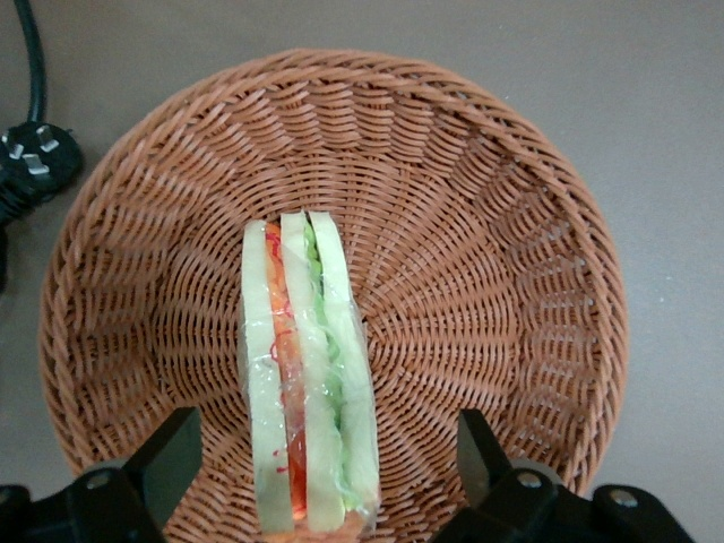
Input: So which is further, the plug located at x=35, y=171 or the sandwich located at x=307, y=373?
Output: The plug
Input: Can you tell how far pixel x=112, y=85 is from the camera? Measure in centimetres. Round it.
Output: 25 cm
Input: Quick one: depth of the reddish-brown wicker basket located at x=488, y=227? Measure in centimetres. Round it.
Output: 26 cm
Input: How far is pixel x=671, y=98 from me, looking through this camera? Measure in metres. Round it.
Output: 0.27 m
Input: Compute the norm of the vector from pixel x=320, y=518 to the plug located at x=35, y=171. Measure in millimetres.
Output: 227 mm
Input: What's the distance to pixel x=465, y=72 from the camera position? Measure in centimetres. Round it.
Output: 26 cm
